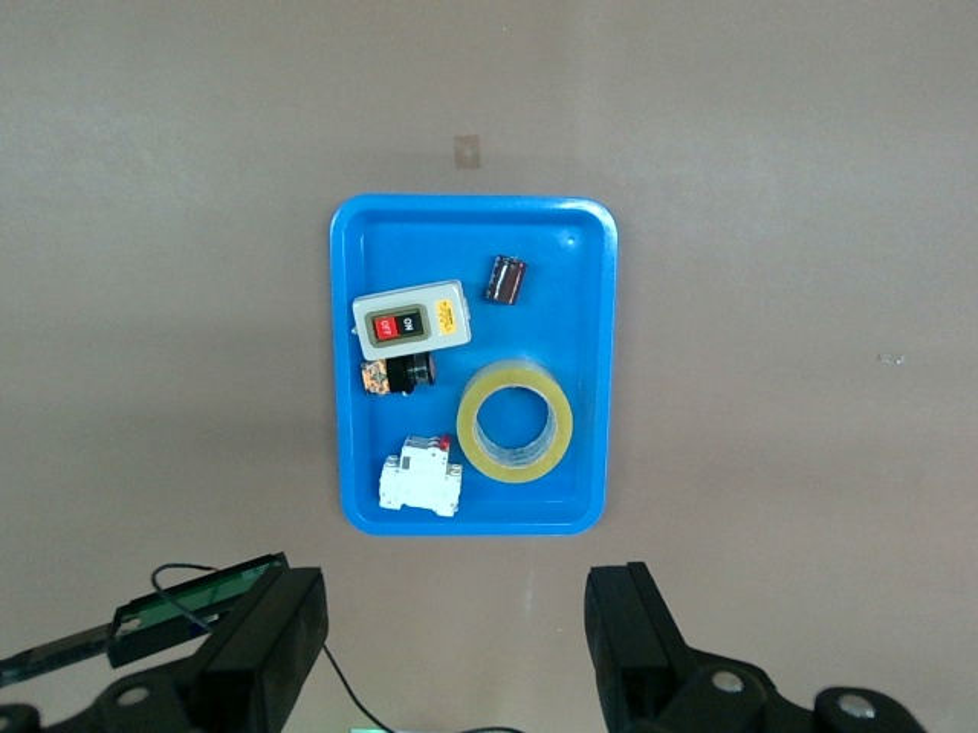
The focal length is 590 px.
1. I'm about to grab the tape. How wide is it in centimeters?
10.8 cm
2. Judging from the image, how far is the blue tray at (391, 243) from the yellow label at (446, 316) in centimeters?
9.8 cm
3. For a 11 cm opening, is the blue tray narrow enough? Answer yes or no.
No
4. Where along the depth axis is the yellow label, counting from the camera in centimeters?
53.4 cm
